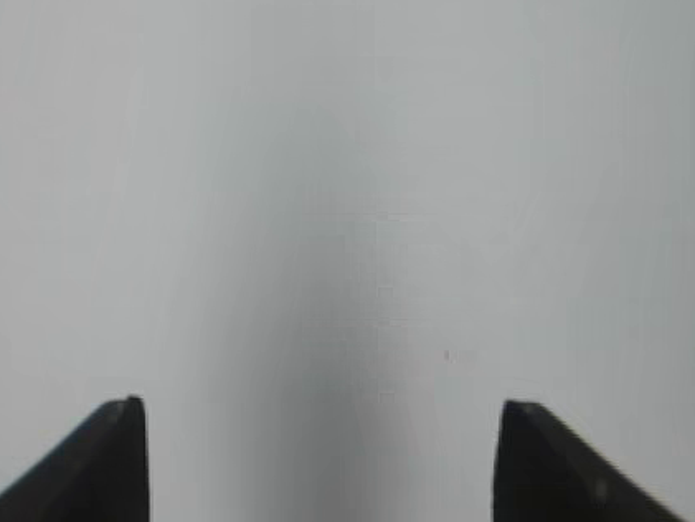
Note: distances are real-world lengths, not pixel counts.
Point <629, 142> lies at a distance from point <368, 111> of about 14 centimeters.
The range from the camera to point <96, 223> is 43 centimeters.
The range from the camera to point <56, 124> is 45 centimeters.
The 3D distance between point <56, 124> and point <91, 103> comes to 2 centimeters.
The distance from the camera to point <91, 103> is 45 centimeters.
